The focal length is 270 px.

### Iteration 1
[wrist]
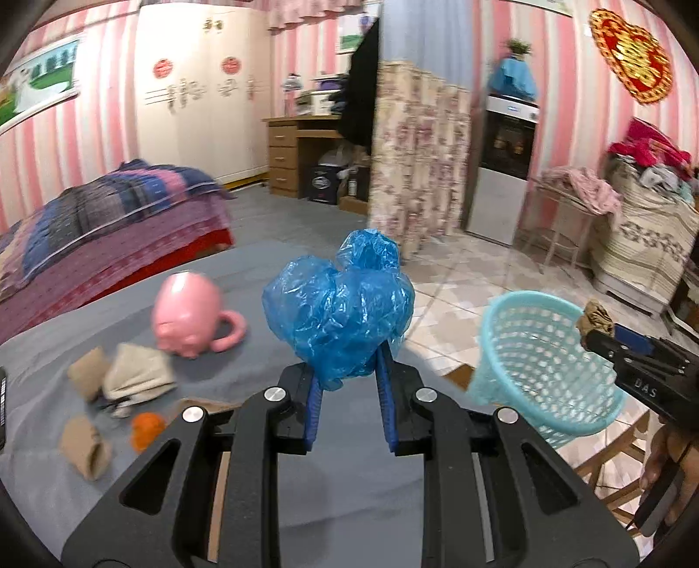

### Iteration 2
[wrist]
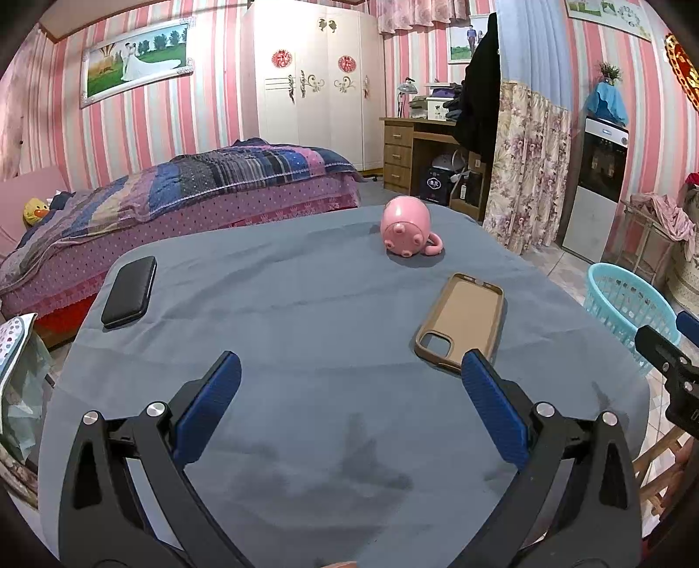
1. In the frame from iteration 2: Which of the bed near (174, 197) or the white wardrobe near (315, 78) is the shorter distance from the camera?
The bed.
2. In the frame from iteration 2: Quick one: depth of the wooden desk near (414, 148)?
Approximately 217.1 centimeters.
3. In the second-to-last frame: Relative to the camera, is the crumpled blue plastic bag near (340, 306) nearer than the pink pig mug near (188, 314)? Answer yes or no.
Yes.
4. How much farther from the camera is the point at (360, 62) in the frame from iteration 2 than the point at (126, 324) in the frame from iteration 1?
207.4 centimeters.
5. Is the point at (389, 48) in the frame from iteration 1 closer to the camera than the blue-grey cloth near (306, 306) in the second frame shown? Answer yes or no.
No.
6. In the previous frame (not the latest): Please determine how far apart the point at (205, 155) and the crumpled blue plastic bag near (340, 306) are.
Approximately 279.5 centimeters.
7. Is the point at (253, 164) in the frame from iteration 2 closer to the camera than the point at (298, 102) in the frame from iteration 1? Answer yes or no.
Yes.
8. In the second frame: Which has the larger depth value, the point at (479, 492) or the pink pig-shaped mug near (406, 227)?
The pink pig-shaped mug near (406, 227).
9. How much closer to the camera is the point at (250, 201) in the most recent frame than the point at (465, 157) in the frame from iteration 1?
29.4 centimeters.
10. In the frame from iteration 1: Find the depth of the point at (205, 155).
Approximately 218.1 centimeters.
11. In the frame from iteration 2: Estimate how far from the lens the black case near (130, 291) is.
Approximately 30.0 centimeters.
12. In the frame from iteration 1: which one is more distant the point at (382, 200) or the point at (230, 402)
The point at (382, 200).
